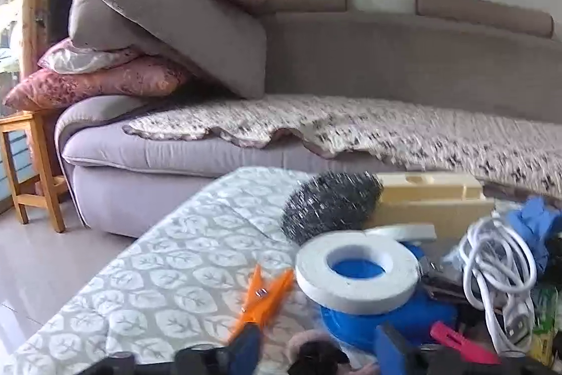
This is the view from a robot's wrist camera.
If the robot grabbed at the view's centre and missed the white tape roll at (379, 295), which way should the next attempt move, left or right?
right
Which arrow key, left or right, moves a cursor on this image from the white tape roll toward the orange clothespin?
left
